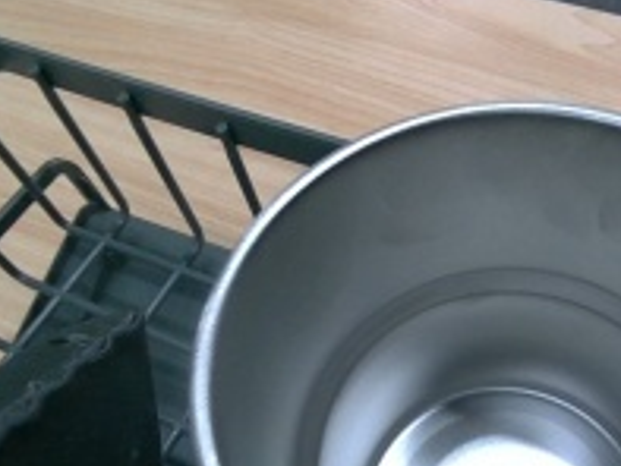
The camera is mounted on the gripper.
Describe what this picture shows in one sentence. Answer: A shiny, round metal container, seen from above, sits at a dark wire rack on a light wood-grain surface, with a dark object in the lower left corner.
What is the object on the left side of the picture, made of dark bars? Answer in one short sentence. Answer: It is a dark wire rack, like a dish drying rack.
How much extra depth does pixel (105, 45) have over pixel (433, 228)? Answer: Approximately 25.2 cm
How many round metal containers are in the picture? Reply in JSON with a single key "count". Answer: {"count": 1}
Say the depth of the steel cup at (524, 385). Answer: Approximately 11.6 cm
